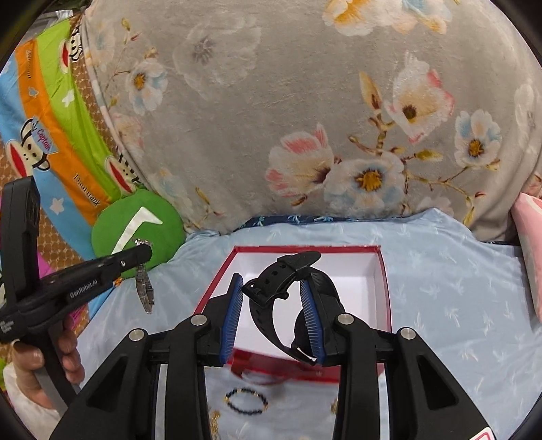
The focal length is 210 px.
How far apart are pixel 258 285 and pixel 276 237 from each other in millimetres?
439

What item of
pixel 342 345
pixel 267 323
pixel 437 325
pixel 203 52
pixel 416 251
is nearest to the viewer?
pixel 342 345

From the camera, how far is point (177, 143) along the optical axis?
0.511m

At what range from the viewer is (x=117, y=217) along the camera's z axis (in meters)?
0.603

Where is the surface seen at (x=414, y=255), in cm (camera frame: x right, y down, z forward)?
(33.8, 8.1, 41.0)

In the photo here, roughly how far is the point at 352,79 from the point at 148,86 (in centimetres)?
49.3

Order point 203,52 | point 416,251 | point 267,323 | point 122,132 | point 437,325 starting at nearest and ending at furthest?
1. point 267,323
2. point 437,325
3. point 203,52
4. point 416,251
5. point 122,132

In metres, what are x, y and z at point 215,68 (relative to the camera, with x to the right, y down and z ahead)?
(-0.118, -0.325, 0.355)

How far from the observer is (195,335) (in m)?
0.067

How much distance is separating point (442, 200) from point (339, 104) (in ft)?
1.231

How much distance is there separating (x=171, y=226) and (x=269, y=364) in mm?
590

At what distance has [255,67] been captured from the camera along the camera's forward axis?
34.3 centimetres

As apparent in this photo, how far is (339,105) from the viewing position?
366mm

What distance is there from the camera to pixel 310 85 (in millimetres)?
349

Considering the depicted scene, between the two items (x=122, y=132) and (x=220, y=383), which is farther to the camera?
(x=122, y=132)

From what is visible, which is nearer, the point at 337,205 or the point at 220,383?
the point at 220,383

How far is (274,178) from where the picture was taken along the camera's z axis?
529 millimetres

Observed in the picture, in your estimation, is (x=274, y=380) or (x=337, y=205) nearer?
(x=274, y=380)

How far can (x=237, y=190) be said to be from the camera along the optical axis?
1.922 feet

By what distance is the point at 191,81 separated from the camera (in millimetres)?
383

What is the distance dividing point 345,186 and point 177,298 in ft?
1.716

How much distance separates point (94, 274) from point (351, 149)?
481 millimetres

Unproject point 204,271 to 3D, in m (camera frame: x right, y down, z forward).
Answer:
(-0.188, 0.144, 0.560)
